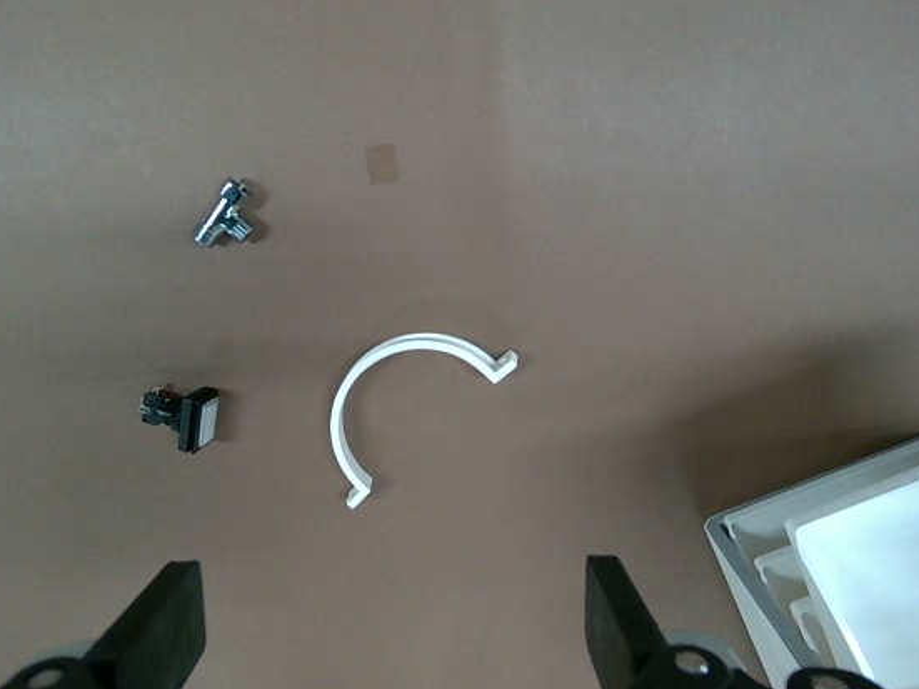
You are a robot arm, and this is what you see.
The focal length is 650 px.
1. How far in front of the end effector tip, along its axis, is the white curved strip? (Unit: cm)
38.4 cm
